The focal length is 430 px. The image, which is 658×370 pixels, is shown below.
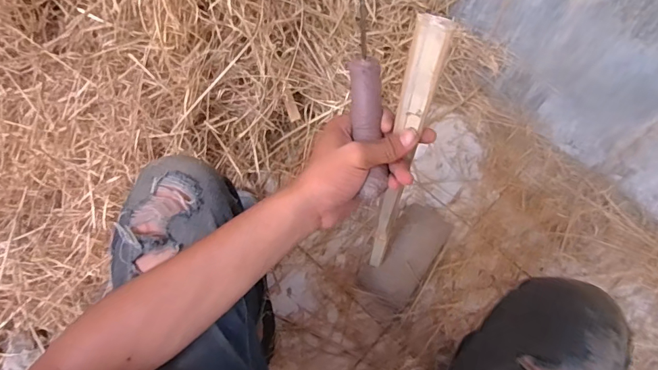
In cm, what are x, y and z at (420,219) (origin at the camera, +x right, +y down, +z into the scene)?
(19.2, 7.2, 89.7)

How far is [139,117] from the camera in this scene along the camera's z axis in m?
0.73

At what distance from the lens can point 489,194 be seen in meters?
0.99

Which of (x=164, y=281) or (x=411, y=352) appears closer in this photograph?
(x=164, y=281)

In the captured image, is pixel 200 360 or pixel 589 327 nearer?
pixel 589 327

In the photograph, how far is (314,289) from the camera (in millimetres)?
905

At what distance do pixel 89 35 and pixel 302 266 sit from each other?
0.59 m

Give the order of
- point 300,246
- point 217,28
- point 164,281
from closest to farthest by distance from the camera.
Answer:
point 164,281 < point 217,28 < point 300,246

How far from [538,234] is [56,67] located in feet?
3.31

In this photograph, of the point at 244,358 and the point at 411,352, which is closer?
the point at 244,358

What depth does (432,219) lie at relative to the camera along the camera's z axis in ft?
2.95

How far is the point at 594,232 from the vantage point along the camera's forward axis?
92.5 centimetres

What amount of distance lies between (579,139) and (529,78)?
0.18m

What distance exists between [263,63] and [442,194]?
49.3 centimetres

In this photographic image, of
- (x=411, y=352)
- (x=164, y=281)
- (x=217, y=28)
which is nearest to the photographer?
(x=164, y=281)

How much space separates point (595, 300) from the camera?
39.0 cm

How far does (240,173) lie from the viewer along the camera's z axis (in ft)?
2.95

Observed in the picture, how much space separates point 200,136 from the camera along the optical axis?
805 millimetres

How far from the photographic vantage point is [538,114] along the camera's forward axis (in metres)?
1.00

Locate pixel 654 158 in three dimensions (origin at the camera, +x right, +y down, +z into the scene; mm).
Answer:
(657, -54, 862)

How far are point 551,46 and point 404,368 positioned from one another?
0.70m

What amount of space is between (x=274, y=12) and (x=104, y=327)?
637 millimetres

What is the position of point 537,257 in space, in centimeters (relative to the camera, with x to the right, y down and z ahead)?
(45.4, 15.8, 93.2)
